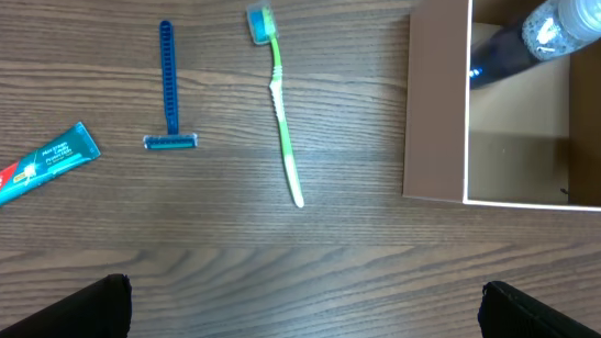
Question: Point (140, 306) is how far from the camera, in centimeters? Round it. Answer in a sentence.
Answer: Point (140, 306) is at a depth of 31 centimeters.

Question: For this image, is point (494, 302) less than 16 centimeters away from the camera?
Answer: Yes.

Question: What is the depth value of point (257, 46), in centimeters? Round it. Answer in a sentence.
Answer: From the viewpoint of this photo, point (257, 46) is 33 centimeters away.

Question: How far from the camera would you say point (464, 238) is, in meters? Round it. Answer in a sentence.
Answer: Seen from the camera, point (464, 238) lies at a depth of 0.35 meters.

